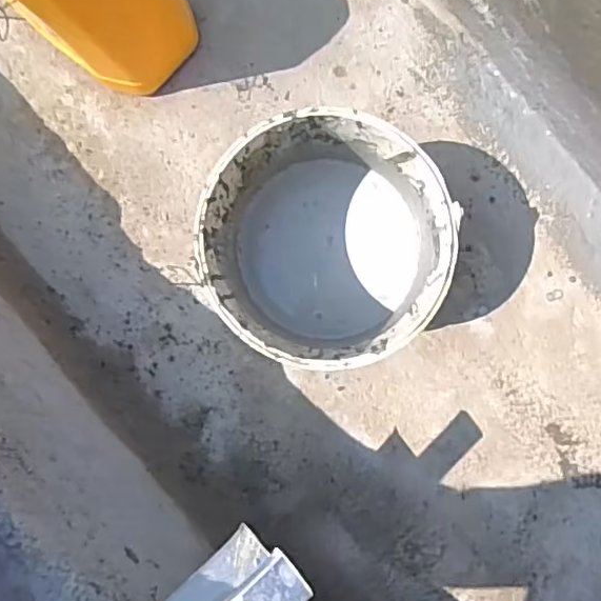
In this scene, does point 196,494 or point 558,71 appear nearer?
point 558,71

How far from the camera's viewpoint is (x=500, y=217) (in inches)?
23.44

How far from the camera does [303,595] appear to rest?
14.24 inches

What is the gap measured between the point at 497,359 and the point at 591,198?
0.612 ft

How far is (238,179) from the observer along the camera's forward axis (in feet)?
1.581

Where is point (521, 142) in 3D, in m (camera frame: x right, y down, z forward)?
(0.221, -0.158, 0.593)

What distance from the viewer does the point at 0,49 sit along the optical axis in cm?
61.2

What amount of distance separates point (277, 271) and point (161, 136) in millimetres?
181

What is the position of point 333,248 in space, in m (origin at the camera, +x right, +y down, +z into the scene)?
(0.032, -0.050, 0.582)

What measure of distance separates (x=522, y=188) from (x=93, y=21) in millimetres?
409

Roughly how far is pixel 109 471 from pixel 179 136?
31.8cm

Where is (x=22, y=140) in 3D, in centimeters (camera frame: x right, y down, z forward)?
(-27.2, -15.8, 61.8)

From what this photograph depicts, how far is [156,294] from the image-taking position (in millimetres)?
620

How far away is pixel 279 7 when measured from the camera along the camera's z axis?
60.0 cm

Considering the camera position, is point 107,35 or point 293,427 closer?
point 107,35

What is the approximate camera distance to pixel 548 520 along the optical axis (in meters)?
0.605

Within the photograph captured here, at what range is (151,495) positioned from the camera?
0.537 metres

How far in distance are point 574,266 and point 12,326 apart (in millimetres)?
529

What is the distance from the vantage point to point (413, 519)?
61.5cm

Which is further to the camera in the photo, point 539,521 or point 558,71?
point 539,521

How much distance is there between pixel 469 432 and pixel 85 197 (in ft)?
1.468
